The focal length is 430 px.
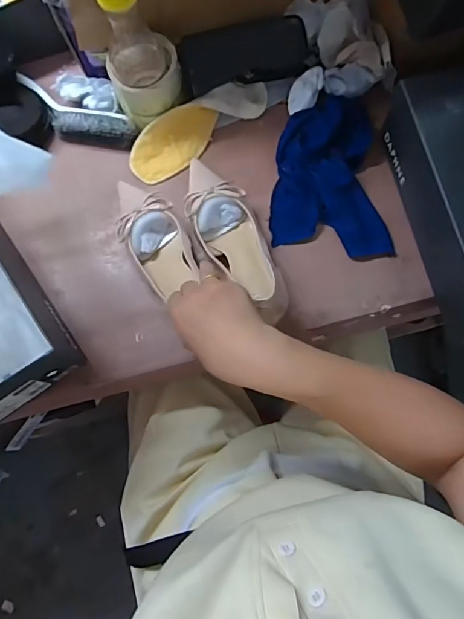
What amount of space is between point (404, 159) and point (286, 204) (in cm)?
15.0

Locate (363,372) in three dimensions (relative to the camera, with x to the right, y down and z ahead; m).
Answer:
(0.110, 0.052, 0.362)

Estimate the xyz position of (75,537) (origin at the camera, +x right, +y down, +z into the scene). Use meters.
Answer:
(-0.390, 0.569, 1.081)

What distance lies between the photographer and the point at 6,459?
115.2cm

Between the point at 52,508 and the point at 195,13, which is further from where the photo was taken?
the point at 52,508

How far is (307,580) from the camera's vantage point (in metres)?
0.280

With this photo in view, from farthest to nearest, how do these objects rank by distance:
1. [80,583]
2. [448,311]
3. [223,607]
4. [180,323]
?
[80,583] → [448,311] → [180,323] → [223,607]

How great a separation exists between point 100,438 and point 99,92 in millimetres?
907

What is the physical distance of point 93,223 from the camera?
0.570 metres

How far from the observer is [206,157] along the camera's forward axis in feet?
1.898

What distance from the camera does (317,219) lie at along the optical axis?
1.776 ft

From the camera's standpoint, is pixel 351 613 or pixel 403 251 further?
pixel 403 251

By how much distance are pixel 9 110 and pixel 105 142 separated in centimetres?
13.0

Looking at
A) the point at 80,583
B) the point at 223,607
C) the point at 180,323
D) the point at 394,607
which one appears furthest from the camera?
the point at 80,583

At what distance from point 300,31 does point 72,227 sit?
40.1cm

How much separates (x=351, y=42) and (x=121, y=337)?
1.580ft

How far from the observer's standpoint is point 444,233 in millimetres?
466

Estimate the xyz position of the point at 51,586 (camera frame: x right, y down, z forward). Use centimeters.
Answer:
(-42.4, 64.8, 101.6)

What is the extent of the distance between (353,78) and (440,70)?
0.137 metres

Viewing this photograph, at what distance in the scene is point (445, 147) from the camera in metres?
0.470

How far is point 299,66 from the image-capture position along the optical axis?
575mm

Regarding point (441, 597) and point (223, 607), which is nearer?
point (441, 597)

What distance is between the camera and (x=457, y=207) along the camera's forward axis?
0.449 m
